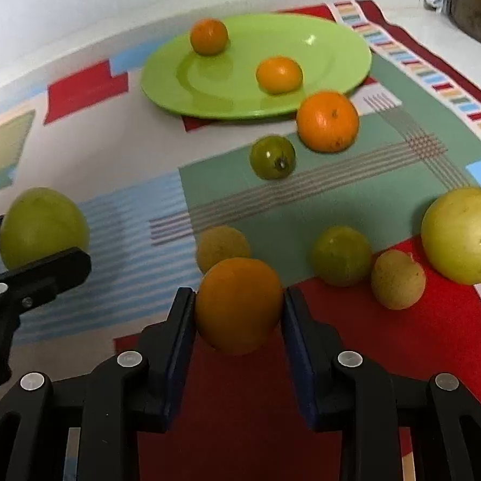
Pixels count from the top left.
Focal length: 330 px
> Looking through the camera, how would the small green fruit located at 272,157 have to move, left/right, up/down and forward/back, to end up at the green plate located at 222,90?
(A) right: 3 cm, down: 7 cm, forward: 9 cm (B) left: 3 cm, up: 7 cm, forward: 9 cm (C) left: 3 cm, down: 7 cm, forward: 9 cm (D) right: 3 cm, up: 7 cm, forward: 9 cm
(B) left: 3 cm, up: 7 cm, forward: 9 cm
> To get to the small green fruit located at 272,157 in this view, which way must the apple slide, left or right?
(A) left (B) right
(B) right
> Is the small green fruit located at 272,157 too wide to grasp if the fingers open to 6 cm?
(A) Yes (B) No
(B) No
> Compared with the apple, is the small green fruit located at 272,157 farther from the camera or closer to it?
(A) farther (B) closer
(A) farther
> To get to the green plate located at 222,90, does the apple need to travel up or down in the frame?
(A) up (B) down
(A) up
